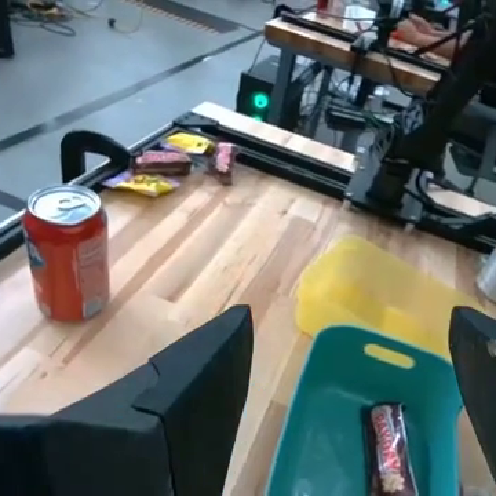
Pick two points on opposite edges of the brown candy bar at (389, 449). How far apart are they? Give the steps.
Real size ≈ 3.4 cm
Edge pixels: (366, 451), (406, 448)
Apparent size = √((406 − 366)² + (451 − 448)²) = 40 px
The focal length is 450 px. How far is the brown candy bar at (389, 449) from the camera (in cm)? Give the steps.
Depth = focal length × real size ÷ apparent size = 450 × 3.4 ÷ 40 = 38.2 cm
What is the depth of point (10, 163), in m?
2.043
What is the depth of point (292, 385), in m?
0.440
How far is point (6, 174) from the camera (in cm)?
197.4
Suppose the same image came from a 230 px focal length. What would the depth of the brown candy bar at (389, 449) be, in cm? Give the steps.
Depth = focal length × real size ÷ apparent size = 230 × 3.4 ÷ 40 = 19.6 cm
